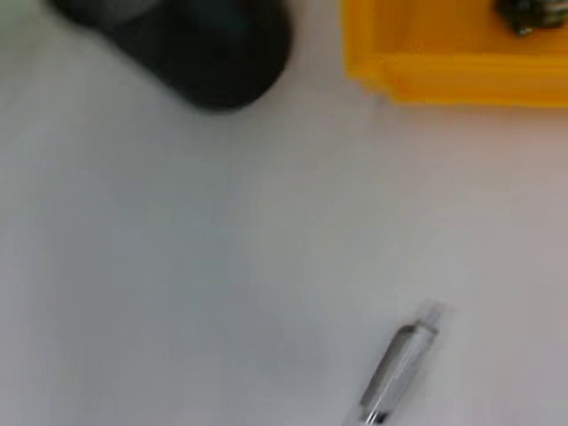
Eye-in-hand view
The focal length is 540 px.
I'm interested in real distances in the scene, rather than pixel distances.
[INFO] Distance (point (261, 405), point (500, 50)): 21.0 centimetres
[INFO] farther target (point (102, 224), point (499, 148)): point (102, 224)
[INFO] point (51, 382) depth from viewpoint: 30.8 centimetres
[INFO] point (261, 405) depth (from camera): 27.1 centimetres
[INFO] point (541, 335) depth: 24.0 centimetres
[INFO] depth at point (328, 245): 27.3 centimetres
